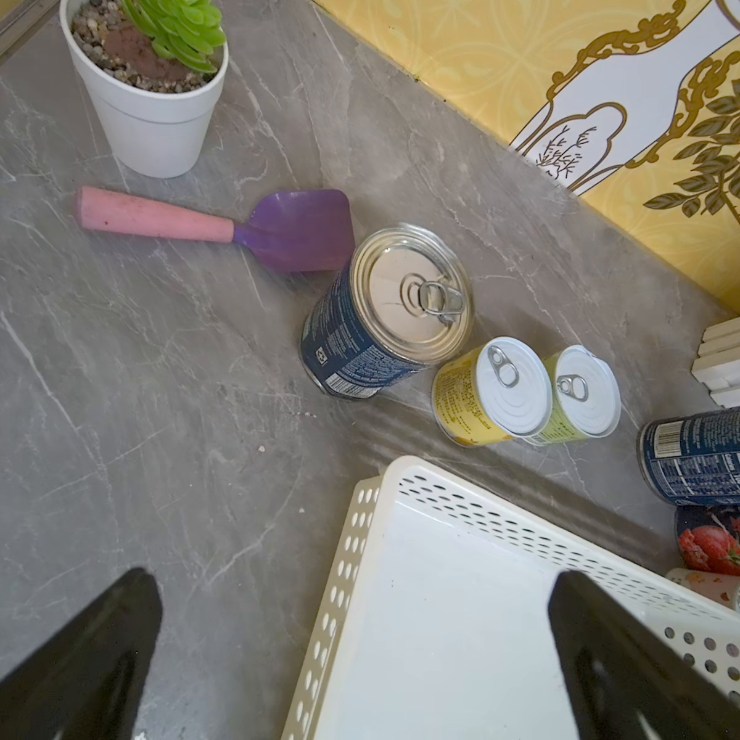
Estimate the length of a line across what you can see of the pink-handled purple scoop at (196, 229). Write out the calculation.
Physical span ≈ 19.6 cm
Edge pixels: (86, 228), (352, 231)
Span in the image = √((352 - 86)² + (231 - 228)²) = 266 px
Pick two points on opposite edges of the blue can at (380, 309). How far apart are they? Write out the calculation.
Physical span ≈ 7.5 cm
Edge pixels: (354, 255), (411, 374)
Span in the image = √((411 - 354)² + (374 - 255)²) = 132 px
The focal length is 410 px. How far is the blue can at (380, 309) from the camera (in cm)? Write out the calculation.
Distance = focal length × physical span / span in the image = 410 × 7.5 / 132 = 23.3 cm
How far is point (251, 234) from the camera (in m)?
0.33
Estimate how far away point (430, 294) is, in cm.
26.0
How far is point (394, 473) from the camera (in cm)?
24.1
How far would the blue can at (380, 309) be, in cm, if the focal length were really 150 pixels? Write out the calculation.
Distance = focal length × physical span / span in the image = 150 × 7.5 / 132 = 8.5 cm
